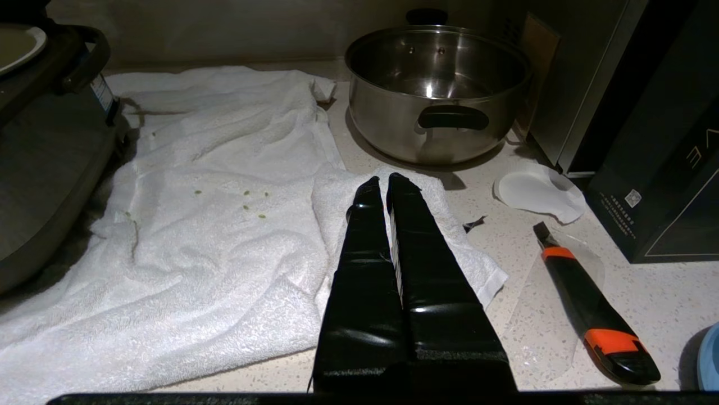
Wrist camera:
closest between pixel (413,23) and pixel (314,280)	pixel (314,280)
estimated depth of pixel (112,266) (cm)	37.3
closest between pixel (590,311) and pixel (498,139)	pixel (590,311)
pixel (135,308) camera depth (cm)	33.8
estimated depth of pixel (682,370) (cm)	31.7
